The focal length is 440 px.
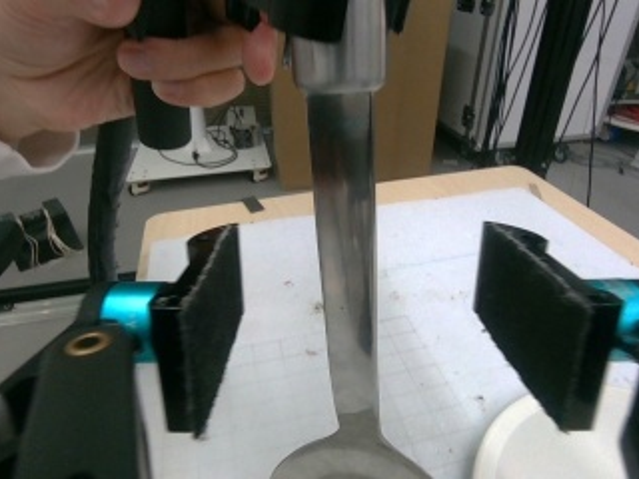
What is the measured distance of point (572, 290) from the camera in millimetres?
72

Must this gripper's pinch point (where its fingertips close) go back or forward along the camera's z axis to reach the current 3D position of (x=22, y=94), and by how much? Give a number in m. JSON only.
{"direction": "forward", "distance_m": 0.074}

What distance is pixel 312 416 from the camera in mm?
316

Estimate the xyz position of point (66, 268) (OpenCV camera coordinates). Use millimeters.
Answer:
(-895, 103, 1523)

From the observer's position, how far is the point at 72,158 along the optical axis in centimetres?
238.5

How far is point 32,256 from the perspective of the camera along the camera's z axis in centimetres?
150.6

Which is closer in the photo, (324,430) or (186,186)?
(324,430)

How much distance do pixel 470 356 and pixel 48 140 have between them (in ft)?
1.105

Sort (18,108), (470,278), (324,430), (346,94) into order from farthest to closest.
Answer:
(470,278) > (324,430) > (18,108) > (346,94)

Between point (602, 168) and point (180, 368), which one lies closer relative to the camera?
point (180, 368)

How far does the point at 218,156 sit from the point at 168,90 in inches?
80.37

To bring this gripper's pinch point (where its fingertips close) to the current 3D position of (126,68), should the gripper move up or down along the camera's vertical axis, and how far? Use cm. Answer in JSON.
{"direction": "up", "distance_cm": 7.3}

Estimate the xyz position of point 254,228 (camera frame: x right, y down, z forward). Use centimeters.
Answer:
(-8.1, -1.4, 54.1)

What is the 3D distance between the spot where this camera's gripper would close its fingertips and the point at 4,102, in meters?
0.185

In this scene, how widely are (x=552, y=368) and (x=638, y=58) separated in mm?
3259

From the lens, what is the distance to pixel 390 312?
0.408 metres

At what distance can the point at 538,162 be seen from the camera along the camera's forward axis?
54.94 inches

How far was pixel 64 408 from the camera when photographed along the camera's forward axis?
49 mm

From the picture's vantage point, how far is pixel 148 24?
0.169m

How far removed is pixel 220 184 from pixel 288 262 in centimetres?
167.4

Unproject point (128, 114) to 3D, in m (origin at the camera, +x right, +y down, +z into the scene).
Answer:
(-0.091, -0.060, 0.206)

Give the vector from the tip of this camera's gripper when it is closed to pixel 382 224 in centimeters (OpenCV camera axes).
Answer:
(7.0, -2.5, 43.0)

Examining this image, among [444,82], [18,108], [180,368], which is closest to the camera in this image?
[180,368]

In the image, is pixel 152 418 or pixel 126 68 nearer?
pixel 126 68

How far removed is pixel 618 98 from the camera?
2.442m

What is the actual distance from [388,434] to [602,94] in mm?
2439

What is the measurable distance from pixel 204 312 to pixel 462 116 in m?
2.324
